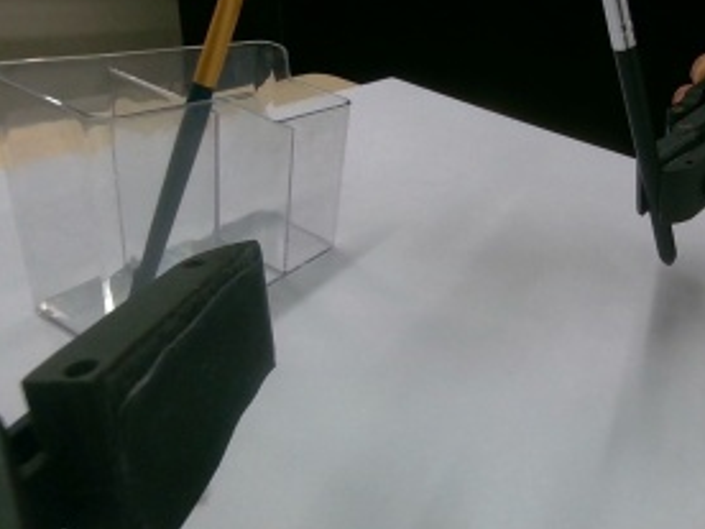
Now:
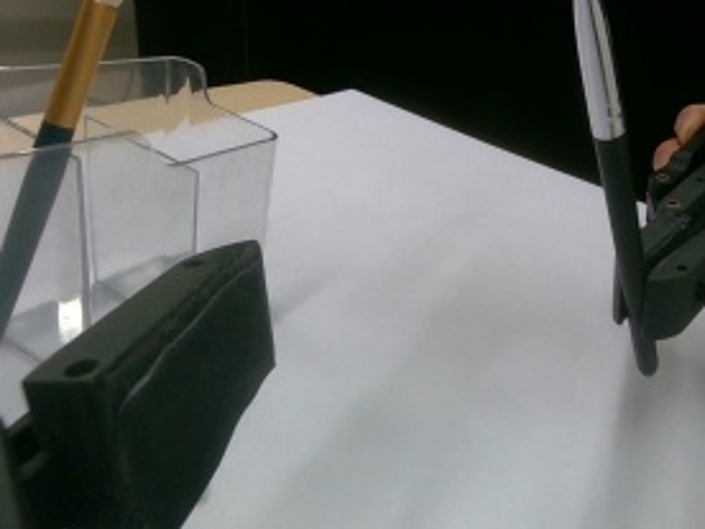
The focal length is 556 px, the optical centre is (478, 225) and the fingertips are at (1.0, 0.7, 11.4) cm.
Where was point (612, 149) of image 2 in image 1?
[626, 67]
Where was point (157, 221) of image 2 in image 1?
[265, 169]
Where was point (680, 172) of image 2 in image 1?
[693, 104]
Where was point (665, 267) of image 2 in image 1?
[676, 163]
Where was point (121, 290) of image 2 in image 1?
[237, 233]
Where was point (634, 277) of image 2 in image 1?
[652, 172]
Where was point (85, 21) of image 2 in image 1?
[223, 5]
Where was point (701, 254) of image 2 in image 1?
out of view
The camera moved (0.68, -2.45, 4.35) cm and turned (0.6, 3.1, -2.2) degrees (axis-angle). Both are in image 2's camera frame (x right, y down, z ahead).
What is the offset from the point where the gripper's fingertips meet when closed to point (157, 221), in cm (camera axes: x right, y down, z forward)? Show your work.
In image 1: (265, 169)
Lens distortion: small
With the camera's turn undone = (265, 169) rotated by (-0.6, -3.1, 2.2) degrees = (232, 165)
Shift in x = 232 − 157 = 75 px
Pixels from centre = 232 − 478 = -246 px
Depth = (focal length × move right − pixels from centre × move ahead) ÷ shift = (556 × 0.68 − (-246) × 4.35) ÷ 75 = (378.08 − (-1070.1)) ÷ 75 = 1448.18 ÷ 75 = 19.3 cm
Right of the camera = (x − centre x) × depth ÷ focal length = (157 − 478) × 19.3 ÷ 556 = -11.1 cm
Down from the camera = (y − centre y) × depth ÷ focal length = (221 − 225) × 19.3 ÷ 556 = -0.1 cm
From the fingertips = (right, down, depth) − fingertips = (-11.1, -0.1, 19.3) − (1.0, 0.7, 11.4) = (-12.1, -0.8, 7.9) cm
Between the fingers? no
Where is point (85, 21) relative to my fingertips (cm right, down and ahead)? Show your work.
In image 1: (223, 5)
Lens distortion: small
With the camera's turn undone = (223, 5) rotated by (-0.6, -3.1, 2.2) degrees = (196, -4)
Shift in x = 196 − 85 = 111 px
Pixels from centre = 196 − 478 = -282 px
Depth = (focal length × move right − pixels from centre × move ahead) ÷ shift = (556 × 0.68 − (-282) × 4.35) ÷ 111 = (378.08 − (-1226.7)) ÷ 111 = 1604.78 ÷ 111 = 14.5 cm
Right of the camera ≈ -10.4 cm
Down from the camera ≈ -5.4 cm
From the fingertips = (right, down, depth) − fingertips = (-10.4, -5.4, 14.5) − (1.0, 0.7, 11.4) = (-11.4, -6.1, 3.1) cm
Between the fingers? no
